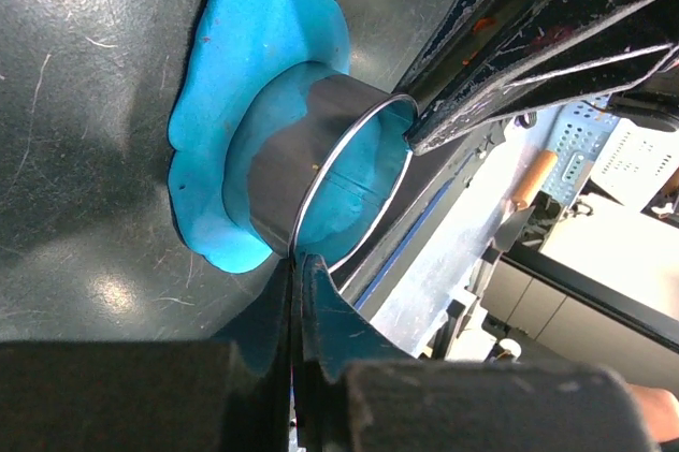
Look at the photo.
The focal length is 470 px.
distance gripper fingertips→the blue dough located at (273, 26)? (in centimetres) ~7.3 cm
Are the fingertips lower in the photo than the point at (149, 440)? no
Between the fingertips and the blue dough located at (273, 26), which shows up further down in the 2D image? the fingertips
